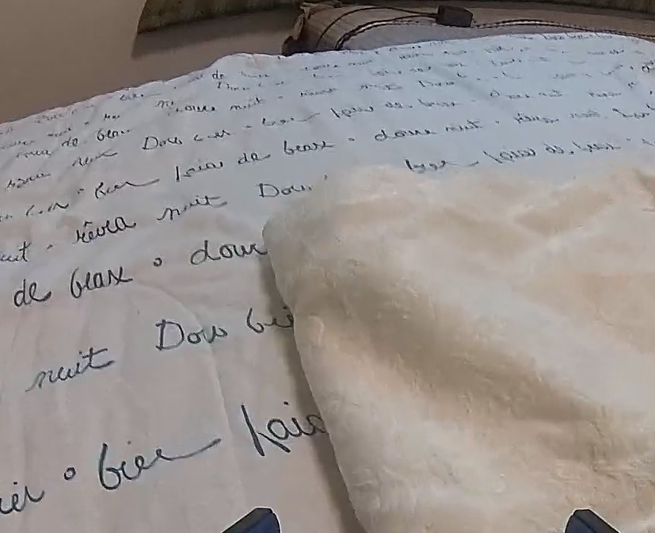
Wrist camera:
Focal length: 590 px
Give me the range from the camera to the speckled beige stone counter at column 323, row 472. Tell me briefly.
I can't see the speckled beige stone counter here.
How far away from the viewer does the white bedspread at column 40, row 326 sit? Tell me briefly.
I'd say 28.1 cm.
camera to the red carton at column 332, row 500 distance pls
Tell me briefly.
This photo doesn't show any red carton.
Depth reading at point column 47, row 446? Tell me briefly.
21.4 cm.
